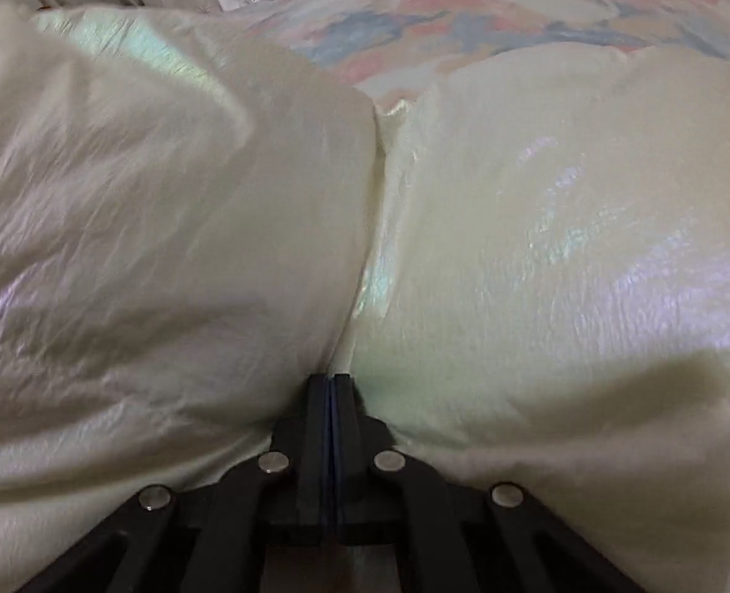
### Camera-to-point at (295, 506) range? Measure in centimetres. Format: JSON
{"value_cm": 6.7}

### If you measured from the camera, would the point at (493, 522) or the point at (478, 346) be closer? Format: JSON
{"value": "point at (493, 522)"}

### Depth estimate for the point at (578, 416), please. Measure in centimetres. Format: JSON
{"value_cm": 7.8}

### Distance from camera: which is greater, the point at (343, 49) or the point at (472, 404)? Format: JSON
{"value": "point at (343, 49)"}

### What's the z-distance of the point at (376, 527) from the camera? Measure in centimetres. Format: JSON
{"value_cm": 6.5}

